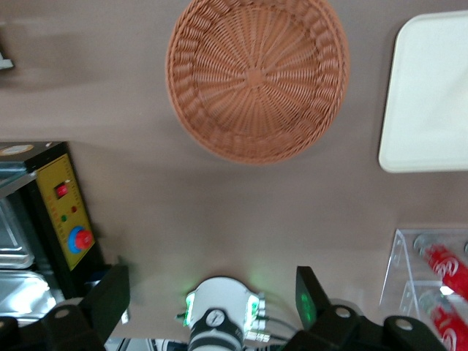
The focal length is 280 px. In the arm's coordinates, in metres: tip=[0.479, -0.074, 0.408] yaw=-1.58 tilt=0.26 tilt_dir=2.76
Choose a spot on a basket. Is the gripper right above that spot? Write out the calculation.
Basket: pixel (257, 69)
Going straight down, the gripper lands at: (248, 121)
Offset right in the image ≈ 0.015 m
Offset up in the image ≈ 0.090 m
Image right, in the arm's axes = (cos(yaw), sin(yaw)) = (cos(-1.58), sin(-1.58)) = (-0.009, -1.000)
Image up, in the arm's axes = (-sin(yaw), cos(yaw)) = (1.000, -0.009)
Move = offset right × image right + offset up × image up = 0.015 × (-0.009, -1.000) + 0.090 × (1.000, -0.009) = (0.090, -0.016) m
New position = tip + move = (0.479, -0.074) + (0.090, -0.016) = (0.569, -0.090) m
Distance to move = √(0.090² + (-0.016)²) = 0.091 m
Lined up (within 0.02 m)? 0.091 ≥ 0.02, so no
